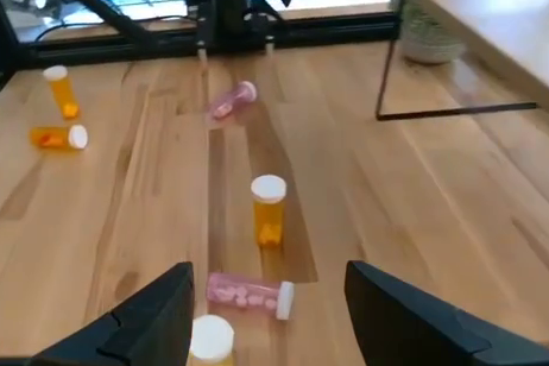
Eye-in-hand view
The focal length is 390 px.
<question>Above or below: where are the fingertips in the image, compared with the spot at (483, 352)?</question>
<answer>The fingertips appear above the spot at (483, 352) in the image.</answer>
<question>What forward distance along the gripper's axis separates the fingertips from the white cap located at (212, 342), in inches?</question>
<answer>2.9 inches along the approach axis.</answer>
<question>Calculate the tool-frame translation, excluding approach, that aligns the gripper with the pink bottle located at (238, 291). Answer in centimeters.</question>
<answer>Move the gripper 1.2 centimeters left and 10.4 centimeters down.</answer>
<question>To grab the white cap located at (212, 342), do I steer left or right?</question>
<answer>Pretty sure it's left.</answer>
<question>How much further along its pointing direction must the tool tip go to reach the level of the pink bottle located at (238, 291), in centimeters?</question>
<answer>Close to 15.6 centimeters.</answer>
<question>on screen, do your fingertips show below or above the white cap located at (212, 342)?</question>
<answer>In the shot, the fingertips are above the white cap located at (212, 342).</answer>
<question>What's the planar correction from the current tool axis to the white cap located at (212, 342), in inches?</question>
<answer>In the gripper's own frame, pointing the fingers straight at the white cap located at (212, 342) calls for a shift of 1.0 inches left and 3.3 inches down.</answer>
